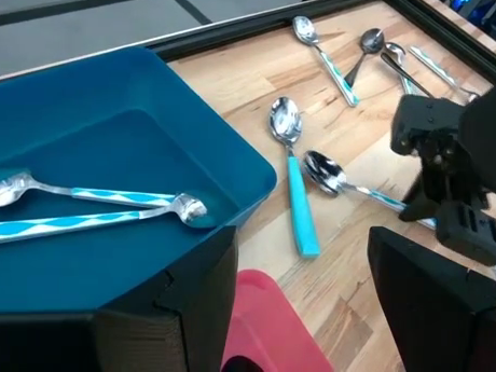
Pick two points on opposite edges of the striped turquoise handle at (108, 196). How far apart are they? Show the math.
True span: about 7.9 cm
Edge pixels: (71, 194), (171, 201)
Apparent span = sqrt((171 - 71)^2 + (201 - 194)^2) = 100 px
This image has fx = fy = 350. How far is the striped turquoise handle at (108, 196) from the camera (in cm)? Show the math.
Depth = focal length * true span / apparent span = 350 * 7.9 / 100 = 27.6 cm
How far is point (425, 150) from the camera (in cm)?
28.4
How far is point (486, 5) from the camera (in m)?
2.295
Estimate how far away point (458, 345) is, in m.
0.063
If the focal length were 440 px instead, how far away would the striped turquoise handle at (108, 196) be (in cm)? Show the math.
Depth = focal length * true span / apparent span = 440 * 7.9 / 100 = 34.8 cm
